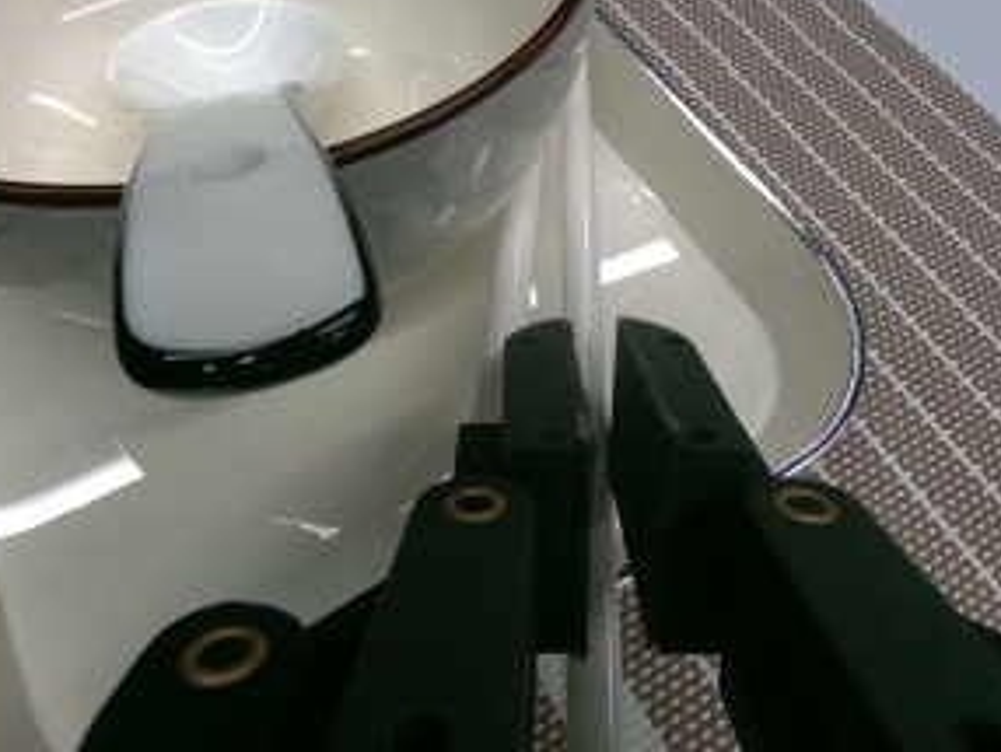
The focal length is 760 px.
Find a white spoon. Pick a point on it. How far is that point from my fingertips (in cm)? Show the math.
Where the fingertips would meet: pixel (590, 383), depth ~ 11.4 cm
White spoon: pixel (250, 295), depth ~ 5.1 cm
Forward = object depth - fingertip depth = 5.1 - 11.4 = -6.3 cm
Right of the fingertips ~ -2.8 cm
Down from the fingertips ~ -1.0 cm
Distance = sqrt(forward**2 + right**2 + down**2) = sqrt((-6.3)**2 + (-2.8)**2 + (-1.0)**2) = 7.0 cm
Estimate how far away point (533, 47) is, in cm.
8.6
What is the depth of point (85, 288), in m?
0.085
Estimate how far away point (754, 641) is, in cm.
6.8
